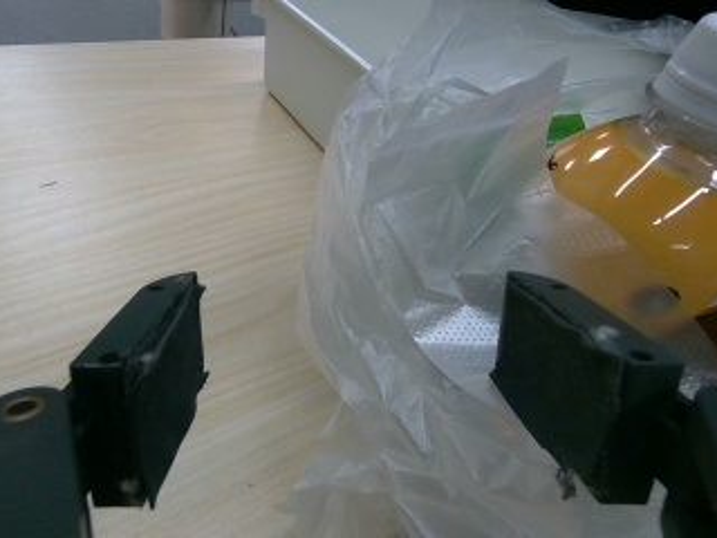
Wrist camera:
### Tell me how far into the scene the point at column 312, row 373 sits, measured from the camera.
22.1 cm

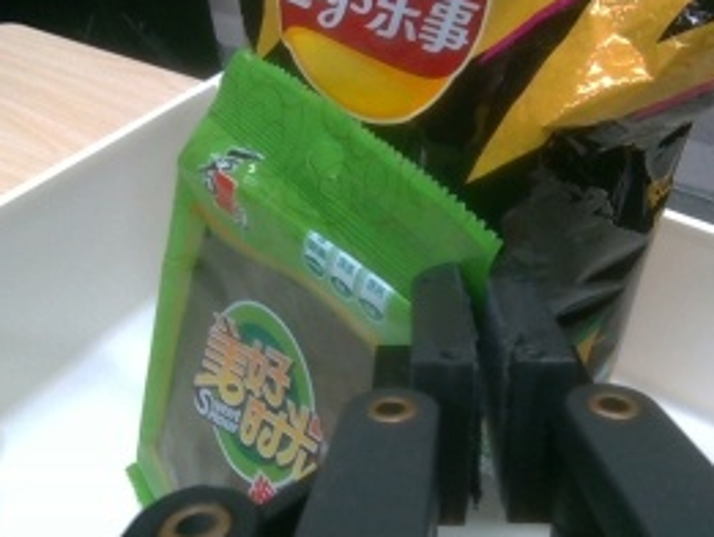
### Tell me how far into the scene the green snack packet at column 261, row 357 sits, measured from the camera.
15.9 cm

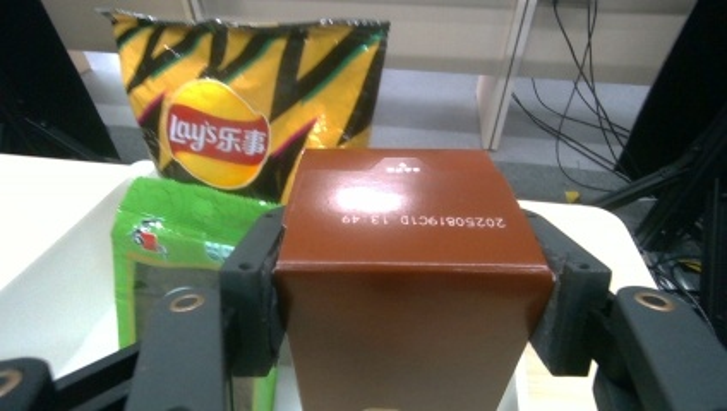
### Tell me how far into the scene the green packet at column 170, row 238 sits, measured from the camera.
18.9 cm

